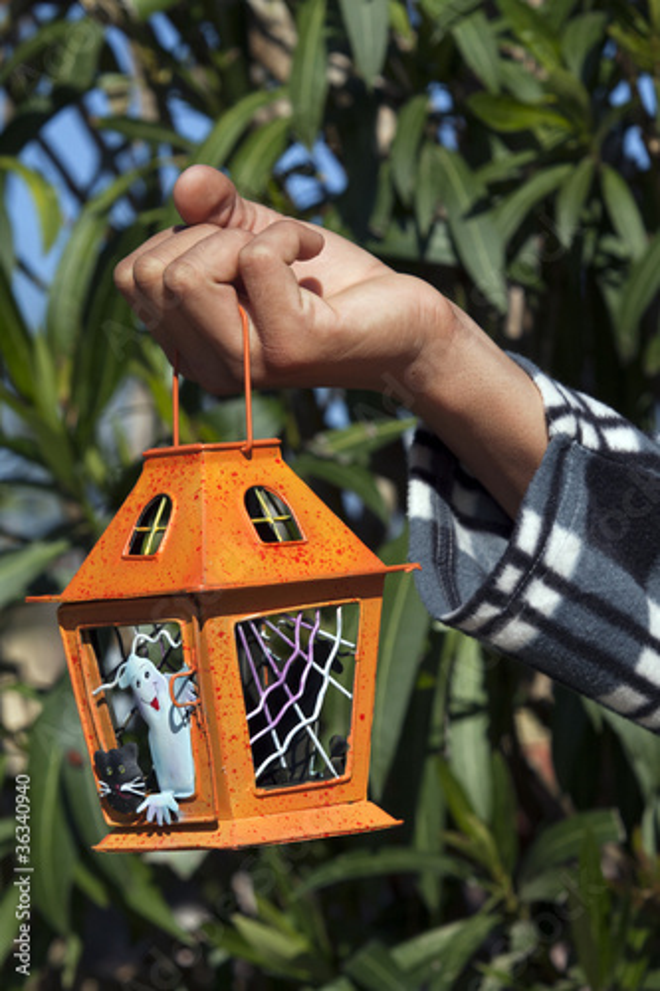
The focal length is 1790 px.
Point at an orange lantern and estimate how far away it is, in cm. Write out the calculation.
Position in the image: (224, 655)
Opposite edges: (232, 845), (244, 318)
Apparent size = √((244 − 232)² + (845 − 318)²) = 527 px
True size ≈ 19.0 cm
Depth = focal length × true size ÷ apparent size = 1790 × 19.0 ÷ 527 = 64.5 cm
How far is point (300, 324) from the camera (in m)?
0.608
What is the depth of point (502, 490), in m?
0.719
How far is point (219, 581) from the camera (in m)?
0.600
